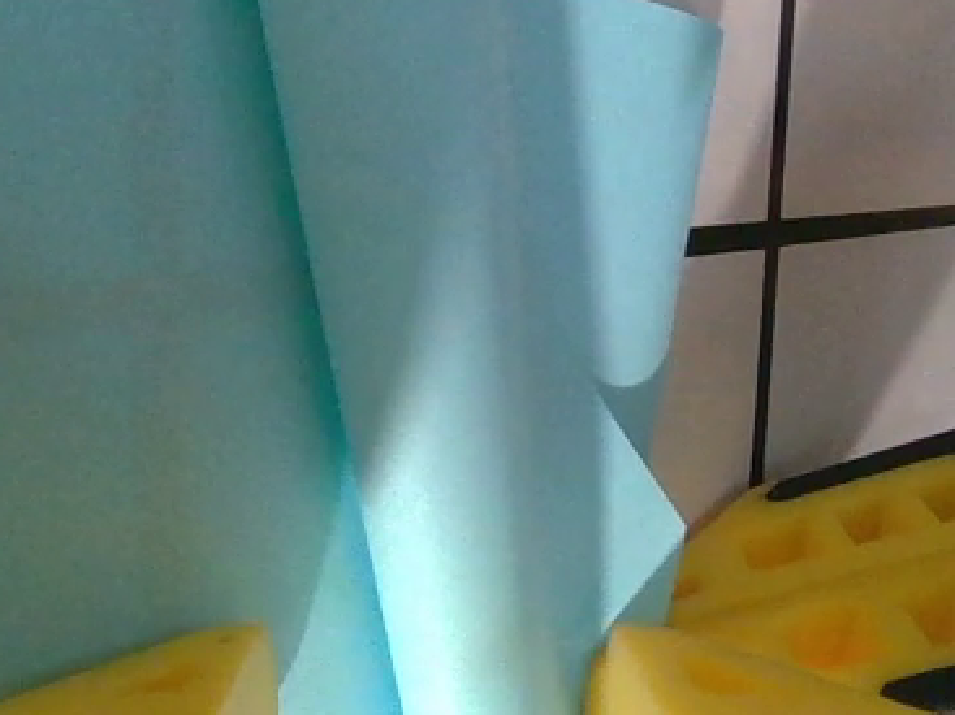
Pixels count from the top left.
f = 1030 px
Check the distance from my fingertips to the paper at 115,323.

4 cm.

